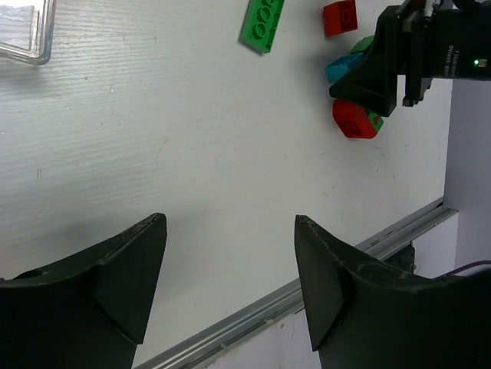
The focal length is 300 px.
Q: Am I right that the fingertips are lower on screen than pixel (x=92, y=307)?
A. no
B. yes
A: A.
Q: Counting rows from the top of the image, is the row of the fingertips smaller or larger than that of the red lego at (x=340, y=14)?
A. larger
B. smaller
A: A.
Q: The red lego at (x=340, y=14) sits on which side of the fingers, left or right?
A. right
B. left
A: A.
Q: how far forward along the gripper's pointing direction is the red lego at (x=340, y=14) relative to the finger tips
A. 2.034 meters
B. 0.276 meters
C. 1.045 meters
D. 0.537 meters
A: B.
